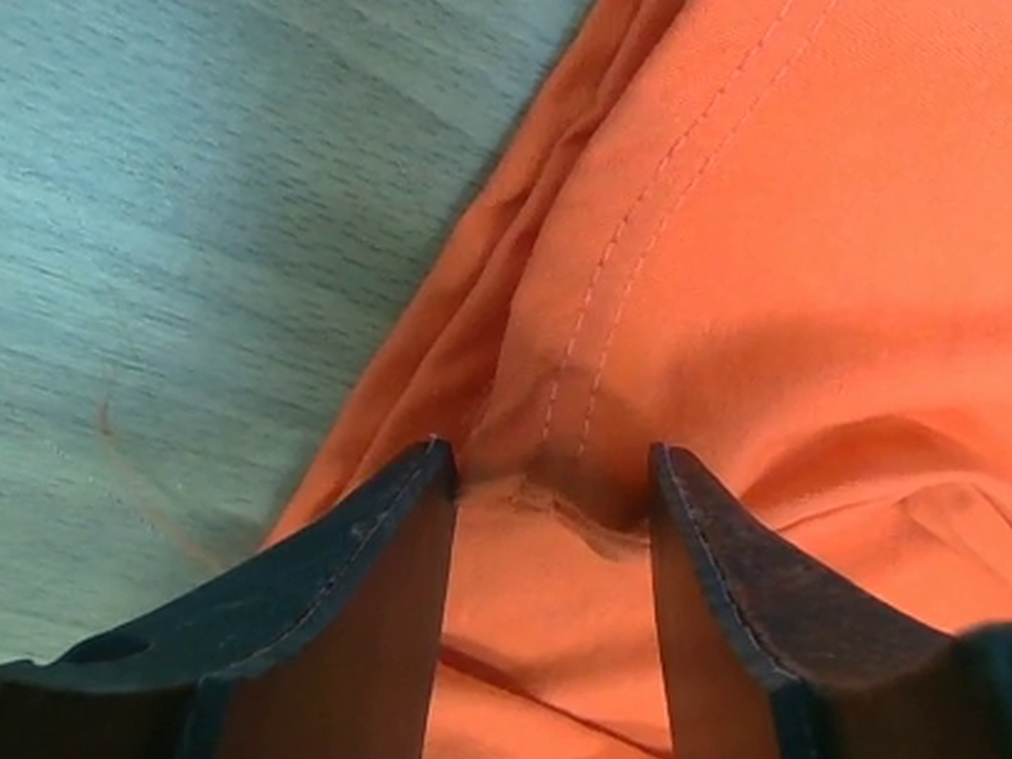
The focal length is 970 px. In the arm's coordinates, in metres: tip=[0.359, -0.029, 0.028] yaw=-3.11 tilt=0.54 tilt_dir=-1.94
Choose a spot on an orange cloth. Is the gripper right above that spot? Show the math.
Orange cloth: pixel (837, 221)
Going straight down, the gripper lands at: (541, 446)
Offset right in the image ≈ 0.049 m
Offset up in the image ≈ 0.032 m
Image right, in the arm's axes = (cos(yaw), sin(yaw)) = (cos(-3.11), sin(-3.11)) = (-1.000, -0.032)
Image up, in the arm's axes = (-sin(yaw), cos(yaw)) = (0.032, -1.000)
Move = offset right × image right + offset up × image up = 0.049 × (-1.000, -0.032) + 0.032 × (0.032, -1.000) = (-0.048, -0.034) m
Target = tip + move = (0.359, -0.029) + (-0.048, -0.034) = (0.311, -0.063) m
Length of the move = √((-0.048)² + (-0.034)²) = 0.059 m
Lined up (within 0.02 m)? 0.059 ≥ 0.02, so no
